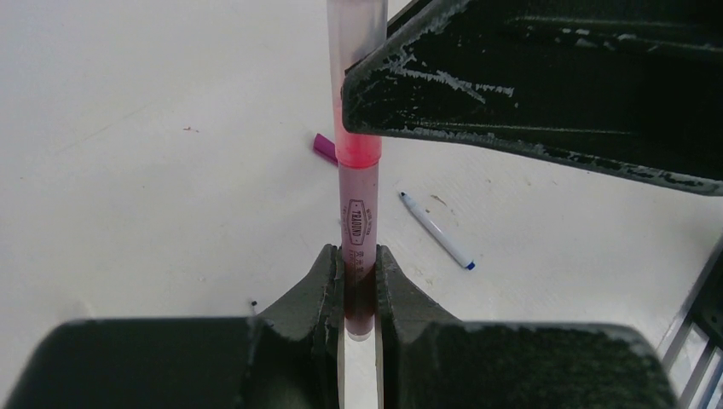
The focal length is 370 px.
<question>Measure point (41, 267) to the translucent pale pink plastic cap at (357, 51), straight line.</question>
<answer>Roughly 28.1 centimetres in a straight line.</answer>
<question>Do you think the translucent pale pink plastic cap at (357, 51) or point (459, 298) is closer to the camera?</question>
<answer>The translucent pale pink plastic cap at (357, 51), by the look of it.</answer>
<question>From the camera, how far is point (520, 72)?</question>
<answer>About 7.3 centimetres from the camera.</answer>
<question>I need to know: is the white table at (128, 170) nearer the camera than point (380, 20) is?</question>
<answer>No</answer>
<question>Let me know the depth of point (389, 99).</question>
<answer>The camera is 7.9 centimetres from point (389, 99).</answer>
